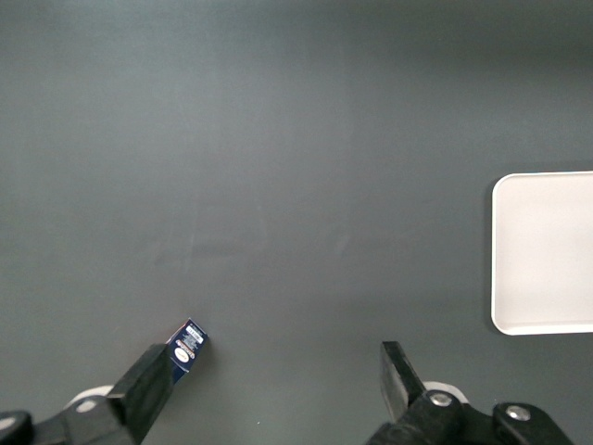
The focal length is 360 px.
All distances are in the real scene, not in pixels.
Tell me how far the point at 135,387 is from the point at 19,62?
0.652 metres

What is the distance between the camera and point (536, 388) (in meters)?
0.613

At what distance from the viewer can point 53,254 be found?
22.81 inches

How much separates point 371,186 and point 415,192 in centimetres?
7.3

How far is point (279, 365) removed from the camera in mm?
603

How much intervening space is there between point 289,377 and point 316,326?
100mm

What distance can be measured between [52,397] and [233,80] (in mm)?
604

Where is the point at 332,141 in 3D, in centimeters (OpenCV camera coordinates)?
(5.2, -13.6, 57.1)

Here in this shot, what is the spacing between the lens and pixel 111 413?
0.101 metres

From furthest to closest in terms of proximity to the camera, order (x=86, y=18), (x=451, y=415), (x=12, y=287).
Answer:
(x=12, y=287) > (x=86, y=18) > (x=451, y=415)

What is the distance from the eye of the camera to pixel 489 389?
0.611 m

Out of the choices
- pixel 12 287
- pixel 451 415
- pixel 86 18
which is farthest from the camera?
pixel 12 287

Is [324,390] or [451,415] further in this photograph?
[324,390]

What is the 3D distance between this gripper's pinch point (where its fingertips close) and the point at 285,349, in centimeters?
46.3

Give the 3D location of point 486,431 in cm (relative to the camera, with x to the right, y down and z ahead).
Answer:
(5.0, 5.5, 9.5)

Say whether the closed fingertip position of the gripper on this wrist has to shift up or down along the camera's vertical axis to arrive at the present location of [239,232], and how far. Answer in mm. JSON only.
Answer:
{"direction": "up", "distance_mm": 45}

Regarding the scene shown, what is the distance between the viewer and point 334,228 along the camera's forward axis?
0.583 meters

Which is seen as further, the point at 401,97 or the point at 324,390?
the point at 324,390

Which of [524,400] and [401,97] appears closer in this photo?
[401,97]

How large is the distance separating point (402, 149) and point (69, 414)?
1.823ft

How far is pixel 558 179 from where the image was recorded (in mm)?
581

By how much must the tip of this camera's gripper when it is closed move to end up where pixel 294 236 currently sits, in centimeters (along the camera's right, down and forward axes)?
(0.4, -3.7, 42.0)

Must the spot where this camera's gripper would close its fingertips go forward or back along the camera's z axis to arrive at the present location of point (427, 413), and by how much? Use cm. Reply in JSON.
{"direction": "back", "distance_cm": 6.7}

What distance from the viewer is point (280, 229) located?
0.582 m

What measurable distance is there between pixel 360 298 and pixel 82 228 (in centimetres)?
46.7

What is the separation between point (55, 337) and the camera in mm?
592

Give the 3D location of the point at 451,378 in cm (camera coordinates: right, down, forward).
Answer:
(26.0, 25.8, 60.9)
